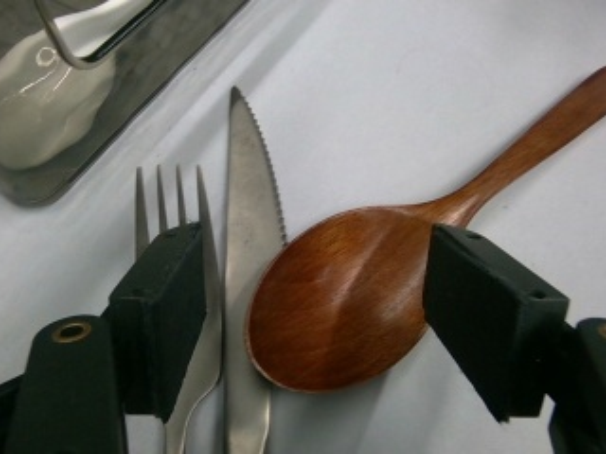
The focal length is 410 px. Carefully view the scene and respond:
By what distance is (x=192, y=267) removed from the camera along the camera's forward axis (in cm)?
8.2

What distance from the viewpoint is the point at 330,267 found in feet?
0.330

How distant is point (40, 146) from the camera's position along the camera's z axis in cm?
11.3

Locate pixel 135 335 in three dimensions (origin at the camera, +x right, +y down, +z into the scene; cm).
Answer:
(-2.6, 1.7, 6.3)

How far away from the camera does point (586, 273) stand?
0.136m

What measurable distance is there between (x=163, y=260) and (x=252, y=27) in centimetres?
13.5

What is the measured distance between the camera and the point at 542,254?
0.138 meters

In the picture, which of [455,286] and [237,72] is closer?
[455,286]

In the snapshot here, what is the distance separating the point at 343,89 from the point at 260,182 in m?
0.055

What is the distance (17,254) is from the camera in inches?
4.72

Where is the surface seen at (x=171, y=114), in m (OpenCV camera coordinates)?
(-0.049, -0.042, 0.149)

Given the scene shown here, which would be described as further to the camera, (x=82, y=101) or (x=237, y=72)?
(x=237, y=72)

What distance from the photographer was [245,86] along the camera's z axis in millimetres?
159

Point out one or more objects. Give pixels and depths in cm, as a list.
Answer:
- wooden spoon (341,307): 10.7 cm
- knife (250,235): 12.8 cm

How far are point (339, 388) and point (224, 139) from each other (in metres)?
0.092

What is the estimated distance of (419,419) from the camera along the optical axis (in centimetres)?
11.1

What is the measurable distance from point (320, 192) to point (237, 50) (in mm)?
74

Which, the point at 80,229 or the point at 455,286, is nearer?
the point at 455,286
